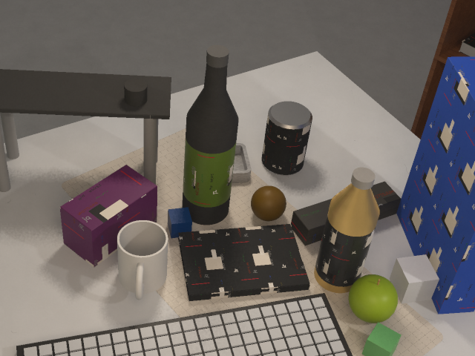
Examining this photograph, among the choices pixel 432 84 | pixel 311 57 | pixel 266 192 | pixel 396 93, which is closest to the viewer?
pixel 266 192

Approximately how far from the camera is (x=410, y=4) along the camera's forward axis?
11.395 ft

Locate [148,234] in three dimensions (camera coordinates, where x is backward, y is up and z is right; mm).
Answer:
(-1081, -83, -130)

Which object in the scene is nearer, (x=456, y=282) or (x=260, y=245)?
(x=456, y=282)

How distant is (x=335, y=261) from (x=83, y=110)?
426 millimetres

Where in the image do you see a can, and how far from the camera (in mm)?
[286, 138], 1218 mm

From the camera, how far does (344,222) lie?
100.4 cm

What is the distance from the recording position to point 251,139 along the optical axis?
1343 mm

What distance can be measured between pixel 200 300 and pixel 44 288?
222 mm

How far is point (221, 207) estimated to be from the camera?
1.163 meters

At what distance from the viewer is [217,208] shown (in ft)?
3.803

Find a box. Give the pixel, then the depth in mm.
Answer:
[107,213], 1068 mm

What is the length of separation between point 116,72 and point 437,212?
79.21 inches

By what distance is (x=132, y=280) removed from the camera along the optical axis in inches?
41.33

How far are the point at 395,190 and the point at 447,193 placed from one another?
0.236m

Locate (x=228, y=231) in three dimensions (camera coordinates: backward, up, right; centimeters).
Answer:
(-115.4, -8.2, -1.4)

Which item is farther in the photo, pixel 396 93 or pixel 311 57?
pixel 396 93

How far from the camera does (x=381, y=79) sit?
299.8 centimetres

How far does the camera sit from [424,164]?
1116mm
